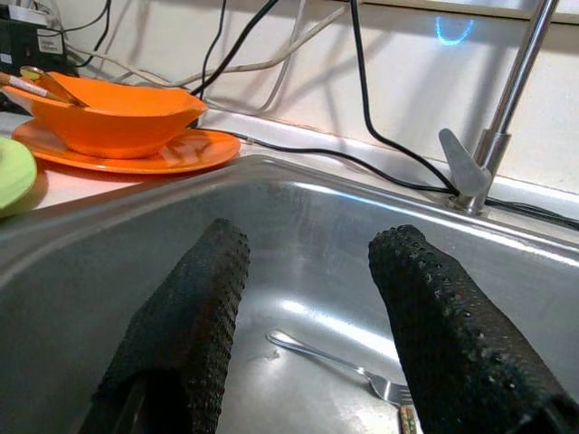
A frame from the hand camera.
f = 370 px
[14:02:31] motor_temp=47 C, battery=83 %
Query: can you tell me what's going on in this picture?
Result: a gripper with two black textured fingers is reaching over a metal sink with a fork in it, with some colorful dishes and cables on the counter behind.
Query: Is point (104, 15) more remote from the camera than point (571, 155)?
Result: Yep.
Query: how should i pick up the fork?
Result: grip it by the middle of the handle
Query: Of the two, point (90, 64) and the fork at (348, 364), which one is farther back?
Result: point (90, 64)
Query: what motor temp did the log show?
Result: 47 c
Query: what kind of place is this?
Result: it's at a stainless steel sink beside a white counter.
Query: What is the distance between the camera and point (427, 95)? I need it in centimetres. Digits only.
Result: 44.0
